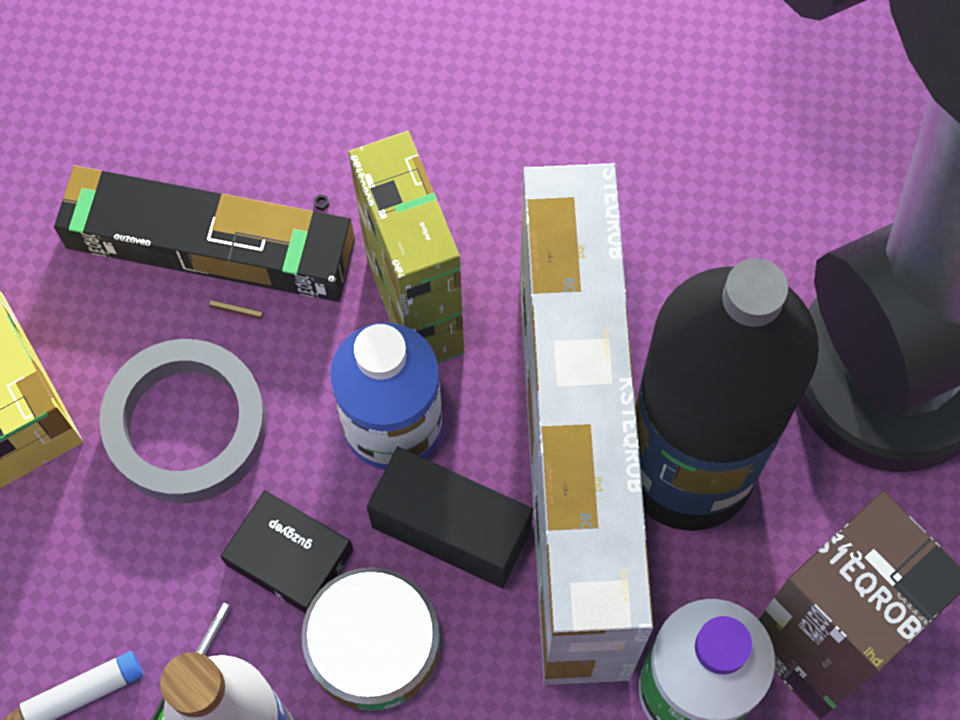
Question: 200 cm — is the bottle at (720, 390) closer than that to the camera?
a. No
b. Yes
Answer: b

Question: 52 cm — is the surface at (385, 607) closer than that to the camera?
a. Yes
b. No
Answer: b

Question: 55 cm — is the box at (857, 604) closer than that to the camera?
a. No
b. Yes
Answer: a

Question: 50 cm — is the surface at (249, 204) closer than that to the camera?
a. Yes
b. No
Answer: b

